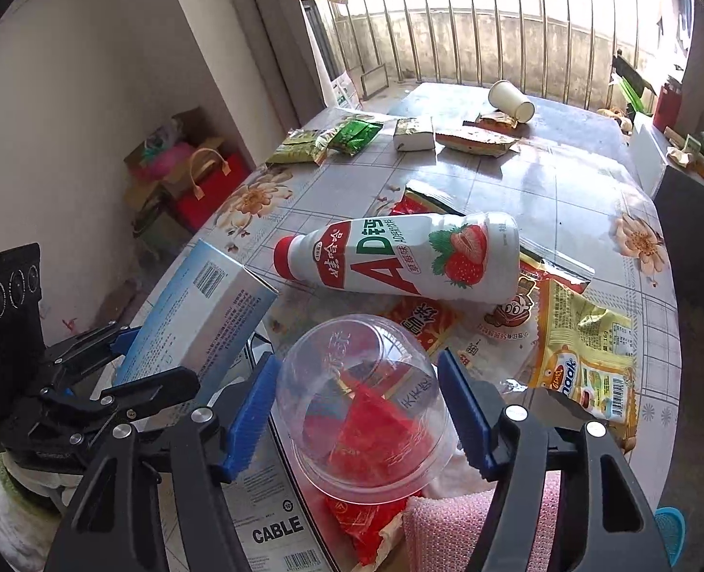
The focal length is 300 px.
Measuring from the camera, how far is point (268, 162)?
0.429m

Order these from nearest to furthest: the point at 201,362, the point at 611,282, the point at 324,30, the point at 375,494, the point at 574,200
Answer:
the point at 375,494 → the point at 201,362 → the point at 611,282 → the point at 574,200 → the point at 324,30

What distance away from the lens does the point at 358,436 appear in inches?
4.01

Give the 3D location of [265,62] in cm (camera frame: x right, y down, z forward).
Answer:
(-34.0, -86.2, 86.7)

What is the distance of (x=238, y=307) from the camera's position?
13.6 cm

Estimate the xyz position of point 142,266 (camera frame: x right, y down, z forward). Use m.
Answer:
(-1.043, -0.091, 1.192)

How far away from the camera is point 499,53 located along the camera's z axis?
4.048 feet

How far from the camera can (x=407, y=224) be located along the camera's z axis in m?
0.201

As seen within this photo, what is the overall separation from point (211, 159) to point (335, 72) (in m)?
0.861

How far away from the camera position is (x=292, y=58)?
849 millimetres

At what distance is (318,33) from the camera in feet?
3.620

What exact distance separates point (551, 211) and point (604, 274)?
3.68 inches

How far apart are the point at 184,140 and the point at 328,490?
53.45 inches

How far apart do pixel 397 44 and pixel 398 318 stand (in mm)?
2146

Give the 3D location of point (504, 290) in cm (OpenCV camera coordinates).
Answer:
(10.0, 0.3, 17.6)

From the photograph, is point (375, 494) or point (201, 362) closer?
point (375, 494)

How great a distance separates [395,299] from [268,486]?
17.3cm

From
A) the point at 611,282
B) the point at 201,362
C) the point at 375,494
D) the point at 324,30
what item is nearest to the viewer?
the point at 375,494

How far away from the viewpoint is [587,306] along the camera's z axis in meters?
0.163

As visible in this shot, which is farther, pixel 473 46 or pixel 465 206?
pixel 473 46

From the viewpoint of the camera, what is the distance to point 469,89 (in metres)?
0.561

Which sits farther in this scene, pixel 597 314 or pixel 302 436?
pixel 597 314

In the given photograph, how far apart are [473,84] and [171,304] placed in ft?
7.089
